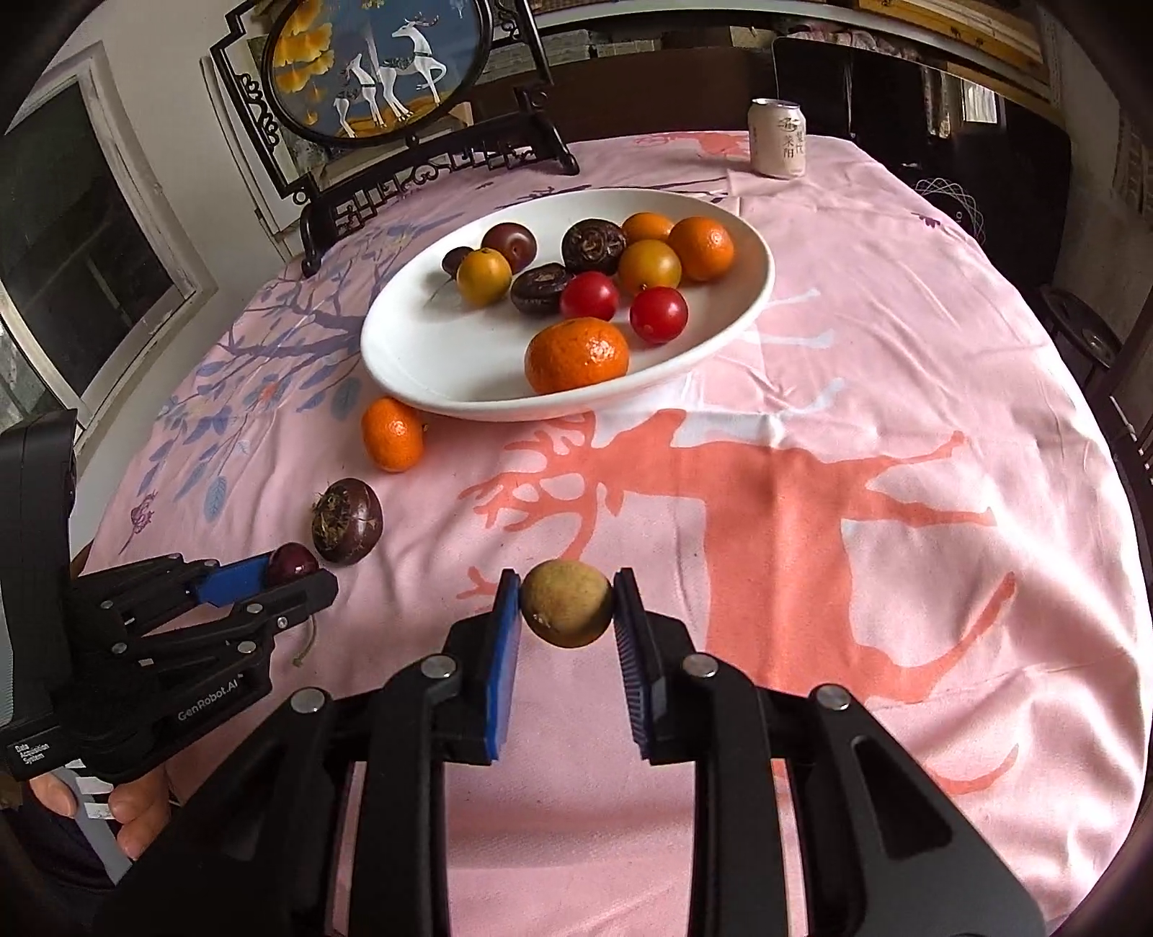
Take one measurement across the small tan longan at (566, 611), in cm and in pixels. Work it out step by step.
True size ≈ 2.4 cm
Edges: (566, 559), (566, 649)
Size in the image = 649 - 559 = 90 px
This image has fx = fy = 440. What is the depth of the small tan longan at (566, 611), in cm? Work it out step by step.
Depth = focal length * true size / size in the image = 440 * 2.4 / 90 = 11.7 cm
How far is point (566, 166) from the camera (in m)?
0.463
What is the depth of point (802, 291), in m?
0.234
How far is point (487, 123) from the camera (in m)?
0.449
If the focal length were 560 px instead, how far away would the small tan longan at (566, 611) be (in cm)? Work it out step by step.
Depth = focal length * true size / size in the image = 560 * 2.4 / 90 = 14.9 cm
